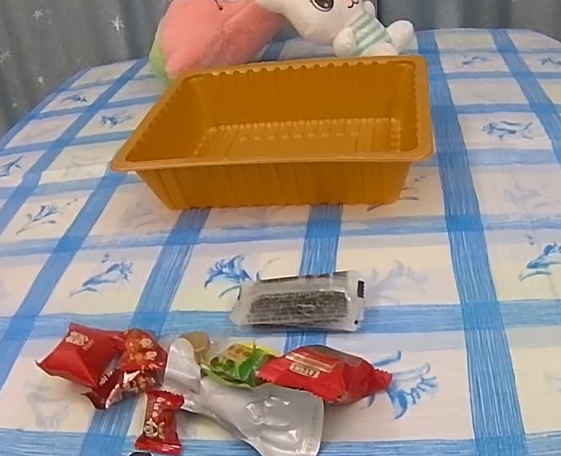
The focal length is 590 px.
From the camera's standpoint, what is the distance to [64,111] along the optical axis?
0.839m

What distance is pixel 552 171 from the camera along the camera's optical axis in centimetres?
51.8

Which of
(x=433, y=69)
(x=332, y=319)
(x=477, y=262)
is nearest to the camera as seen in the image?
(x=332, y=319)

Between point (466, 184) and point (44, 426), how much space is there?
1.298 feet

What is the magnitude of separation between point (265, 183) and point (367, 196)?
0.087 meters

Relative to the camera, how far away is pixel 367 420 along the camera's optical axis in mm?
326

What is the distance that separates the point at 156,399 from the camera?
33.7 centimetres

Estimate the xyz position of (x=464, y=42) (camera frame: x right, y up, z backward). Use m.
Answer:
(0.265, 0.285, -0.845)

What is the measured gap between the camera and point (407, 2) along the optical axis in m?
0.920

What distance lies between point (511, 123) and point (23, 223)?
0.519 meters

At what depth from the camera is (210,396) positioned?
334 millimetres

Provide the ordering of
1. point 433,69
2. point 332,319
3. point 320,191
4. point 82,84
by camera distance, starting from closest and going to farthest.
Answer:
point 332,319, point 320,191, point 433,69, point 82,84

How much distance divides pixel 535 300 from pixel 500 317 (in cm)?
3.1

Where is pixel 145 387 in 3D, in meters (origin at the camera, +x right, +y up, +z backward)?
(-0.087, -0.099, -0.367)

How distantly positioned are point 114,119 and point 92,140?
0.060 meters

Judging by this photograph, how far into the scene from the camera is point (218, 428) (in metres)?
0.339

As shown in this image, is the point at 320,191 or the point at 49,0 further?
the point at 49,0

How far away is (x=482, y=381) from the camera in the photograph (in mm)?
335

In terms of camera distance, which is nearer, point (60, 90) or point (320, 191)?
point (320, 191)

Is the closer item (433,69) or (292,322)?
(292,322)

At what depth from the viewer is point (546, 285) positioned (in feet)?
1.291

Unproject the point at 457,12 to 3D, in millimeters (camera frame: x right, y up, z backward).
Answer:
(271, 354, -898)

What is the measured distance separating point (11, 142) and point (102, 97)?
0.150 m
